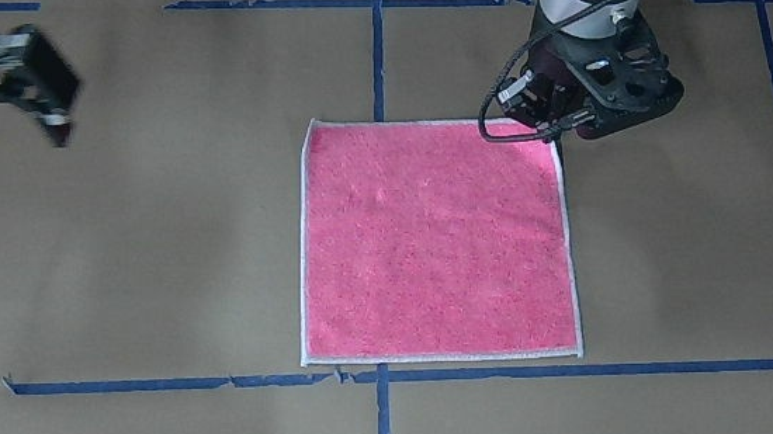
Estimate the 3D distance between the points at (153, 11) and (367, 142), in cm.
26.3
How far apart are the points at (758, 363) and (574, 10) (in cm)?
35.8
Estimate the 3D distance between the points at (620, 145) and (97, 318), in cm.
50.9
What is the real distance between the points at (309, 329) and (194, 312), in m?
0.101
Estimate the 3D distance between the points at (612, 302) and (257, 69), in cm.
41.4
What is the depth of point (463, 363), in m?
0.842
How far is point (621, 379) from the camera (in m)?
0.844
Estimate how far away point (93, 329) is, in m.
0.843
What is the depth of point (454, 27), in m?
0.990
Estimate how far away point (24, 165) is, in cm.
90.4
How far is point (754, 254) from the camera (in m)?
0.896
